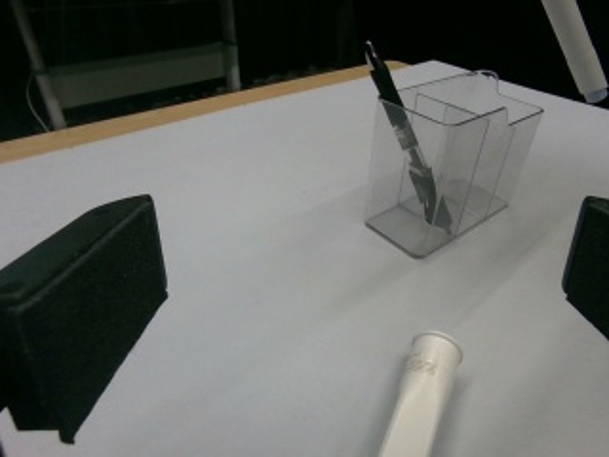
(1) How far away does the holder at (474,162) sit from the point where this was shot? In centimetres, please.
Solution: I'd say 27.0 cm.
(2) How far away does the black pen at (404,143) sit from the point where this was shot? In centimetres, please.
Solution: I'd say 26.1 cm.
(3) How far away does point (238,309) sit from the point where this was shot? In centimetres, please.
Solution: I'd say 25.6 cm.
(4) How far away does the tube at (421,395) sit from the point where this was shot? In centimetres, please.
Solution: I'd say 18.3 cm.
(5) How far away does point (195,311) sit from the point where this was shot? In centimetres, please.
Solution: I'd say 25.5 cm.
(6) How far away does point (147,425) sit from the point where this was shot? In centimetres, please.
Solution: I'd say 19.8 cm.
